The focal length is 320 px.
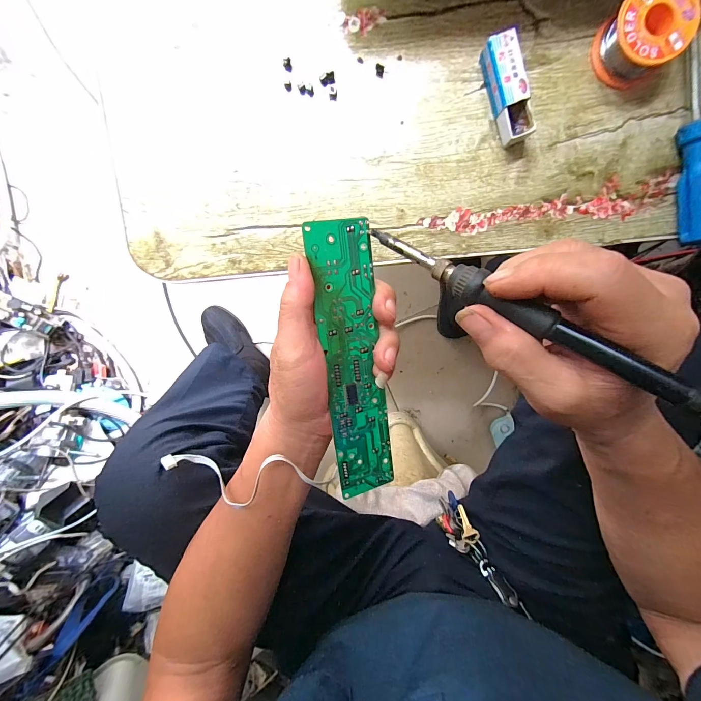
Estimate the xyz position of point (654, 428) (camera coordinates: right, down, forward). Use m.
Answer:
(0.184, 0.047, 0.192)

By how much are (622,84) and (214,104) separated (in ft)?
1.098

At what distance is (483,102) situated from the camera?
0.262 meters

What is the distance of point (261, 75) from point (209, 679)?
1.609 feet

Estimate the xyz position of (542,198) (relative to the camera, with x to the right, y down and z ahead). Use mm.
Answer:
(163, -130, 271)

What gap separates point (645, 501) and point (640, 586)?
0.116 meters

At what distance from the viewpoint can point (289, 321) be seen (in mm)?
202

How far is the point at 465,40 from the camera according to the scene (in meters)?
0.256

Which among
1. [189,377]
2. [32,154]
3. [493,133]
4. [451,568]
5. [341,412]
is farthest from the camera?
[32,154]

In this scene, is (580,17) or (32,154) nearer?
(580,17)

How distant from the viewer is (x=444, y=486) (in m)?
0.528

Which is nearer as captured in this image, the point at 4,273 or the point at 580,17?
the point at 580,17

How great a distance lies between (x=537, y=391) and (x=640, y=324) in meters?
0.051

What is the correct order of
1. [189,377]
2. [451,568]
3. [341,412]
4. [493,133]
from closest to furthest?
[341,412] < [493,133] < [451,568] < [189,377]

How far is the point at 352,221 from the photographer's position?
21.1 cm

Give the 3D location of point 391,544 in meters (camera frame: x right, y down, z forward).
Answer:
(0.057, 0.267, 0.438)

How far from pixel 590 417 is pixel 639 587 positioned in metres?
0.216

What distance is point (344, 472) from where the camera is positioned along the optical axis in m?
0.249

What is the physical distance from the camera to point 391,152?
272mm

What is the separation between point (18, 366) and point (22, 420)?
5.29 inches

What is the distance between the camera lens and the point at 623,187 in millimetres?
269

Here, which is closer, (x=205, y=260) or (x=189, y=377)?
(x=205, y=260)

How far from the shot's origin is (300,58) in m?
0.261
